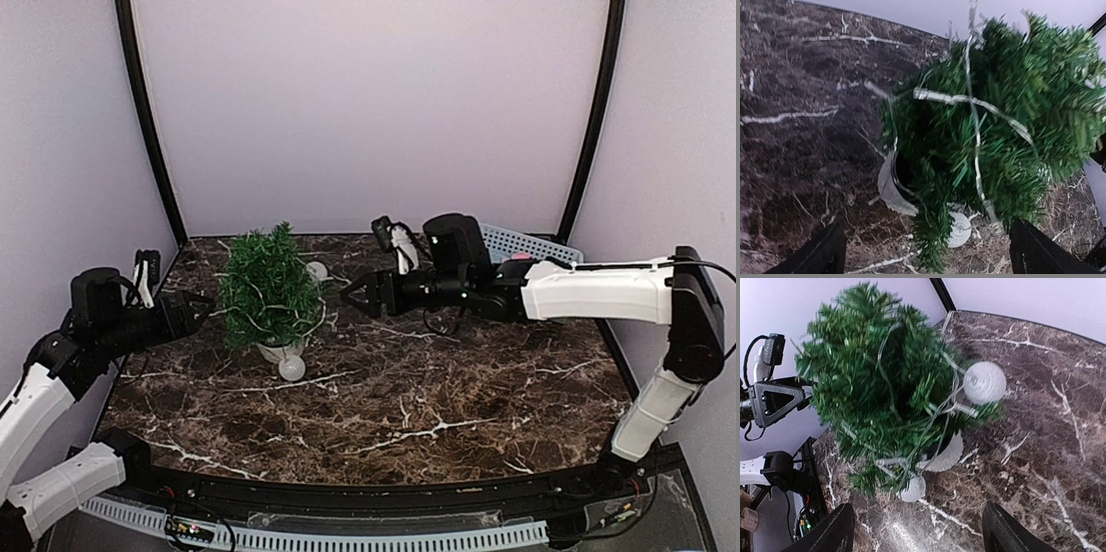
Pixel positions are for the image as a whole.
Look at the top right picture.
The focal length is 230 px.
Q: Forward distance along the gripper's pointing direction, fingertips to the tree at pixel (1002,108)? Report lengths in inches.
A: 2.4
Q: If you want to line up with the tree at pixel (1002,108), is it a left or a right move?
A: right
